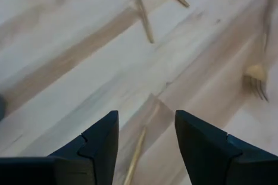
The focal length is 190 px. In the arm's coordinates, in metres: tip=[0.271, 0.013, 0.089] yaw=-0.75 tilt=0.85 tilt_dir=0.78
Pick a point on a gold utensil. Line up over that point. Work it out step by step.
Gold utensil: at (134, 158)
Where the gripper would land: (136, 151)
Error right in the picture: about -0.002 m
Error up in the picture: about -0.008 m
Picture right, in the arm's axes = (cos(yaw), sin(yaw)) = (cos(-0.75), sin(-0.75)) = (0.732, -0.682)
Picture up, in the arm's axes = (-sin(yaw), cos(yaw)) = (0.682, 0.732)
Move = error right * picture right + error up * picture up = -0.002 * (0.732, -0.682) + (-0.008) * (0.682, 0.732) = (-0.007, -0.004) m
Target = tip + move = (0.271, 0.013) + (-0.007, -0.004) = (0.264, 0.009) m
Distance to move = sqrt((-0.007)^2 + (-0.004)^2) = 0.008 m
Lined up already (within 0.02 m)? 0.008 < 0.02, so yes
